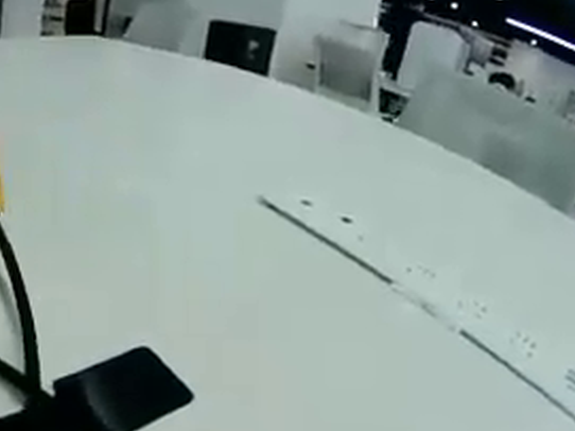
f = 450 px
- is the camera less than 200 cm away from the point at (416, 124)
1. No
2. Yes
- 2
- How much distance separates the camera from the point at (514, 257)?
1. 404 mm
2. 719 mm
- 1
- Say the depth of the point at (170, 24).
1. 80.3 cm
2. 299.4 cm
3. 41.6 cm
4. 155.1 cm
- 4
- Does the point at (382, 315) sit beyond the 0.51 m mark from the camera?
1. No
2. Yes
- 1
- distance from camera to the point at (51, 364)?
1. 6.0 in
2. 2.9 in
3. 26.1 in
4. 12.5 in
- 1
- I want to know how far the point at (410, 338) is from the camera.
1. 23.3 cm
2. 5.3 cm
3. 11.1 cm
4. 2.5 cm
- 1
